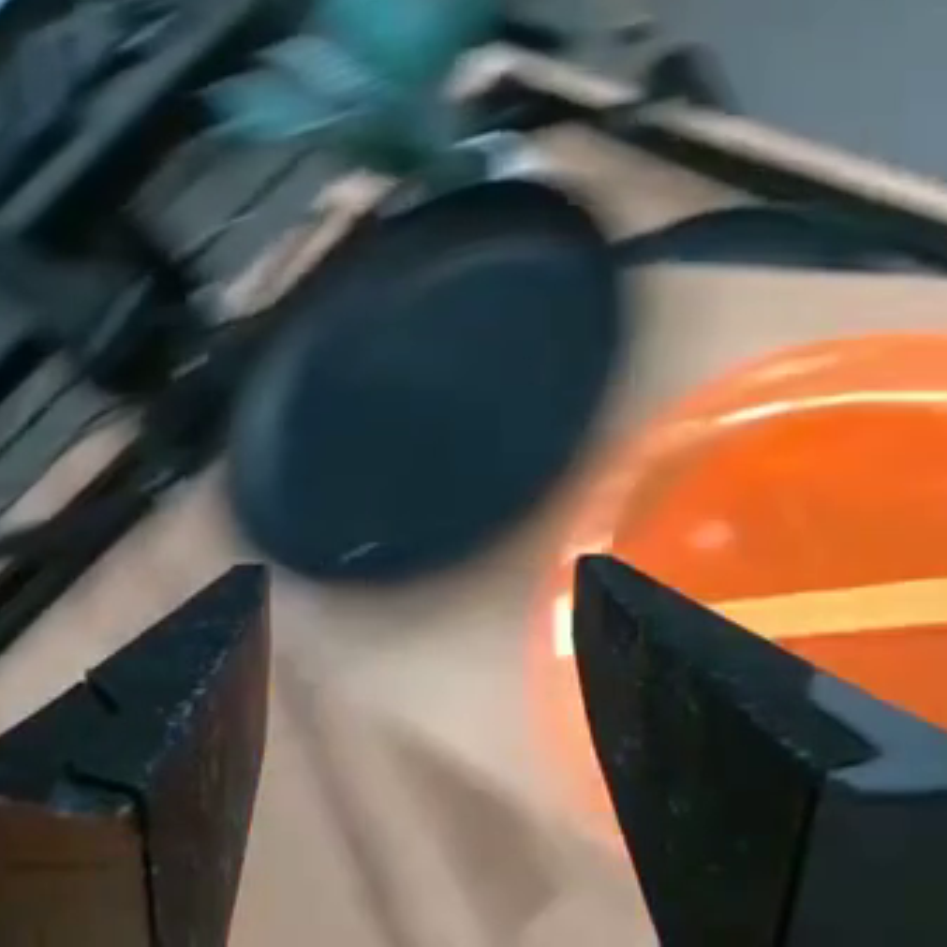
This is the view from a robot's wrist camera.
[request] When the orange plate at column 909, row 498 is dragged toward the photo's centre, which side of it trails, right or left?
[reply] right
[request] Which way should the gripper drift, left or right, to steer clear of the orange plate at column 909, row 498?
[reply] left
